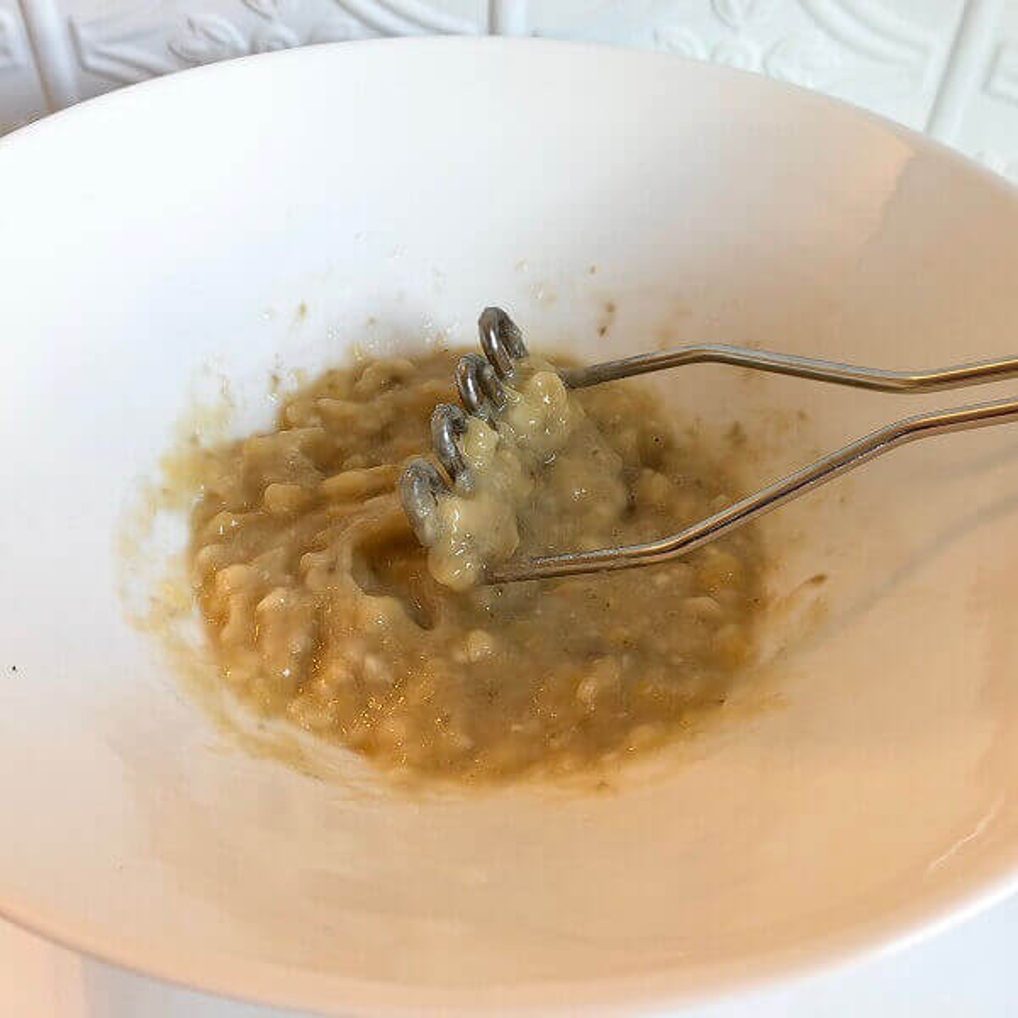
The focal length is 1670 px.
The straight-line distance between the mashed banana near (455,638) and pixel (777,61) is 8.2 in.
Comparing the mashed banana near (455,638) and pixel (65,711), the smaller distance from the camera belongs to pixel (65,711).
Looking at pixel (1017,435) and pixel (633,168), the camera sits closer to pixel (1017,435).
